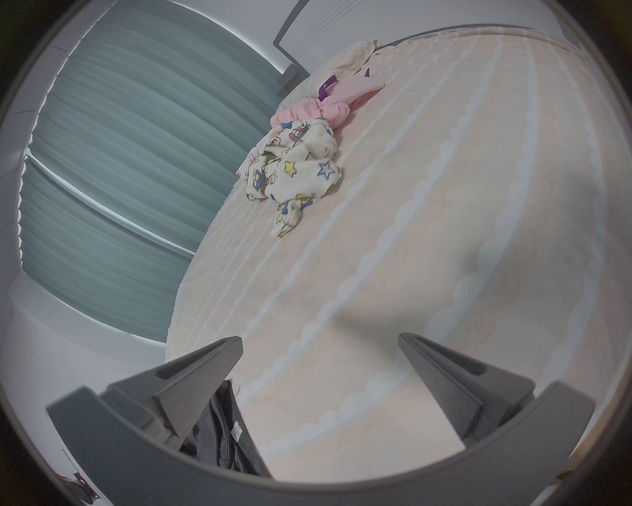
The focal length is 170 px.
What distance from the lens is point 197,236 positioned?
1401mm

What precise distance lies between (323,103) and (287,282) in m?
0.37

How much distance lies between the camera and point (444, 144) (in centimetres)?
13.2

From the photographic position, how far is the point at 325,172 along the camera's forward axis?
203mm

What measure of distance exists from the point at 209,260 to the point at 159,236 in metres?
1.17

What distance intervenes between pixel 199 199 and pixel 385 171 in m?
1.58

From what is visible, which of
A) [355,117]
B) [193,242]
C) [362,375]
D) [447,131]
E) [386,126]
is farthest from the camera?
[193,242]

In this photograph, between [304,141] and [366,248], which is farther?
[304,141]

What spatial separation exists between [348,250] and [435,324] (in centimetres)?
10.1

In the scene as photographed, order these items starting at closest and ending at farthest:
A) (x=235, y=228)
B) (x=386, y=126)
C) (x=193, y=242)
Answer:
(x=386, y=126), (x=235, y=228), (x=193, y=242)

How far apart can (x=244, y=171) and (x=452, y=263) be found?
45.7cm

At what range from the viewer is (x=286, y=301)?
19.9 cm

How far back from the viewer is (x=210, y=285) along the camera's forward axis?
463mm

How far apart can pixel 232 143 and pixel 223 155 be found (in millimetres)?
130

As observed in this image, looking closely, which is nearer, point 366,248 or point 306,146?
point 366,248

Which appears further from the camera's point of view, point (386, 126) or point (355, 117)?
point (355, 117)

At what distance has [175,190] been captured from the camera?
3.700ft

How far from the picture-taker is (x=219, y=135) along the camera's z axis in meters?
1.09

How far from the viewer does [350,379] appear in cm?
11.2

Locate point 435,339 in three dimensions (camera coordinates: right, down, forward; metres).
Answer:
(0.077, 0.054, 0.088)

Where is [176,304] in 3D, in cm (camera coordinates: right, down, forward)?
(-104.8, 38.3, 103.9)

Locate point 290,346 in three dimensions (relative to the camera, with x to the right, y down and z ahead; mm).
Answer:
(-26, 98, 166)

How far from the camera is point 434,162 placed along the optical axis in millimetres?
135
